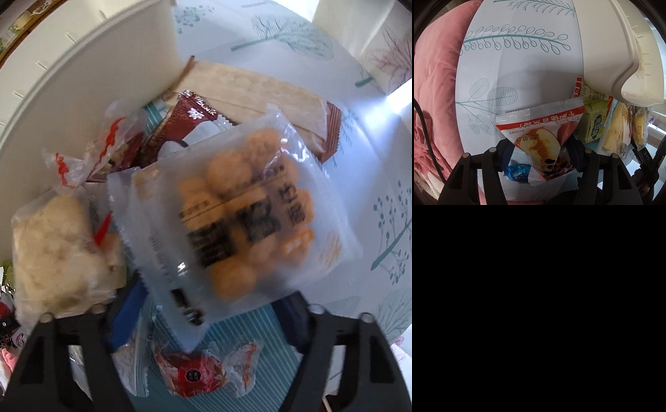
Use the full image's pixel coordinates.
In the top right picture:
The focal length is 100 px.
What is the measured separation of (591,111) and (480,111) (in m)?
0.139

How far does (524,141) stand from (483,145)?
86 mm

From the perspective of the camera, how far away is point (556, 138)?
0.274 ft

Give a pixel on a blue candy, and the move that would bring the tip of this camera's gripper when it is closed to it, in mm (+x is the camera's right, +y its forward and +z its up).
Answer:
[517, 171], offset (-33, -6, -67)

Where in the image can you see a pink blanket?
(434, 78)

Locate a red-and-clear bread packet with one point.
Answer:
[540,134]

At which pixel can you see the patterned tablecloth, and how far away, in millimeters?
(516, 62), 107 millimeters

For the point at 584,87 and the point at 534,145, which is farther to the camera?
the point at 584,87

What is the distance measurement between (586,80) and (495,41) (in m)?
0.132

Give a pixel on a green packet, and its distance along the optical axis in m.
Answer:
[593,121], 0.108 m

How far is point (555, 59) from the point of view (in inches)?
4.45

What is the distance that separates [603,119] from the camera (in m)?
0.111

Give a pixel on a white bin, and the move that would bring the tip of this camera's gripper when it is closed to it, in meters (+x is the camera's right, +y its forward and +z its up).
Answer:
[610, 52], offset (0.066, -0.070, 0.085)

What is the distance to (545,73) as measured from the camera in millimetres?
116

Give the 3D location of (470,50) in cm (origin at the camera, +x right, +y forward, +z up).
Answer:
(-9.4, 9.0, 7.8)

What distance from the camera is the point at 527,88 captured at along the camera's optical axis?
0.116 meters

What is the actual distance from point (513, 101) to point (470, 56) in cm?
8.9

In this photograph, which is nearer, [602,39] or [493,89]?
[602,39]

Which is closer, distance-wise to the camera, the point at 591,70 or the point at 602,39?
the point at 602,39

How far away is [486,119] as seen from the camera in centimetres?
11.5

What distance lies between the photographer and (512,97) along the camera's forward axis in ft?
0.378

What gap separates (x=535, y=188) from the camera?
0.164 m

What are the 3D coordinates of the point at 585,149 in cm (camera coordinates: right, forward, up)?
(4.1, 7.4, -3.8)
